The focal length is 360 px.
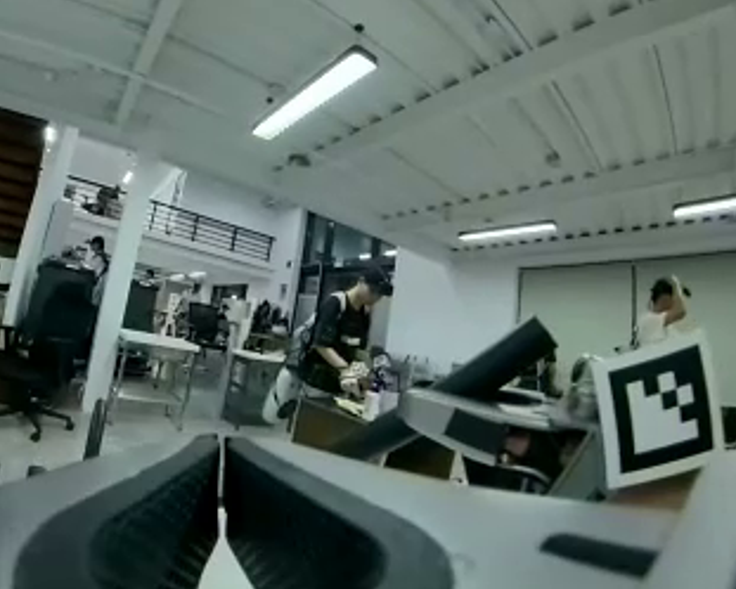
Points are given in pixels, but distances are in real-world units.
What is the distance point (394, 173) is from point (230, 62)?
2245 mm

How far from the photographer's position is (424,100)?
2.667 metres

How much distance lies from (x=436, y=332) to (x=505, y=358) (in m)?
6.226

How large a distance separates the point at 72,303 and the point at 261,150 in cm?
249.3

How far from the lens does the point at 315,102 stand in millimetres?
2228

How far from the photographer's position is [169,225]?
16.857ft

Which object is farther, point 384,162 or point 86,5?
point 384,162

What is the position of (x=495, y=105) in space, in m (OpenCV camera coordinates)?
(1.069, -1.402, 2.709)

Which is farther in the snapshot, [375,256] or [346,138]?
[375,256]

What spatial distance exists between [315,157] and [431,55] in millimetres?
1625

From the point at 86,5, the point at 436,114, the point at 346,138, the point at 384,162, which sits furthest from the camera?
the point at 384,162

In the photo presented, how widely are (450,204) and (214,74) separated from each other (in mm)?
3347

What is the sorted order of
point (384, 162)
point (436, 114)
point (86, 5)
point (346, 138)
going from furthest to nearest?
point (384, 162) > point (346, 138) > point (436, 114) > point (86, 5)

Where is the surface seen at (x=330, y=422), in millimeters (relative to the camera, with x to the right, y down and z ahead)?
(-148, 585, 1637)

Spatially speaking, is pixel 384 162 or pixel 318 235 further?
pixel 318 235

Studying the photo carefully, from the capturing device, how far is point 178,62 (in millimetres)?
2099

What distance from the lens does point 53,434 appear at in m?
1.765

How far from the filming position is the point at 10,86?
1732 mm

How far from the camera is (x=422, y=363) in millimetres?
6272

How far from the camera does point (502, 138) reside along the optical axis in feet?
10.359

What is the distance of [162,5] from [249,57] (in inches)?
30.88

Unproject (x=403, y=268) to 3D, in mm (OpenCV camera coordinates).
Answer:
(648, -465, 6814)

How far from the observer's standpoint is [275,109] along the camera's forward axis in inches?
91.74
